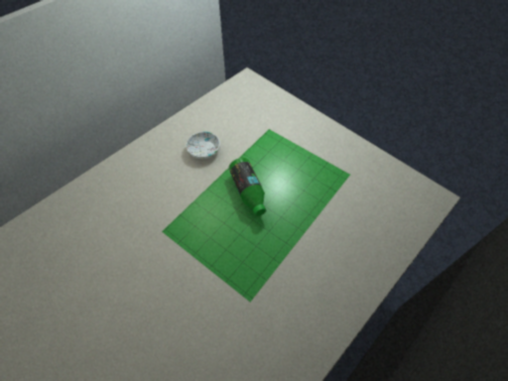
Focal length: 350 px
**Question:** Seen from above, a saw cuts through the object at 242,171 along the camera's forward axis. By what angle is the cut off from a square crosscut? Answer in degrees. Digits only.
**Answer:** 69

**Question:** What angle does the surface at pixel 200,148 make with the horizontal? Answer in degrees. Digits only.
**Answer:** 1

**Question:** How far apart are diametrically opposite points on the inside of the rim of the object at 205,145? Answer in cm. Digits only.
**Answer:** 8.9

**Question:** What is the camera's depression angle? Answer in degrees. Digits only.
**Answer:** 56

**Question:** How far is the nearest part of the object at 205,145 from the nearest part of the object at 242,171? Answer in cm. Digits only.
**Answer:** 6.8

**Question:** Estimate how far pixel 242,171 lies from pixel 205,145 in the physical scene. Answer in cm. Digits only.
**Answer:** 18.1

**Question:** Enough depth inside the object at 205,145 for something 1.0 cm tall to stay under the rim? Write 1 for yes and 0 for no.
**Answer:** 1

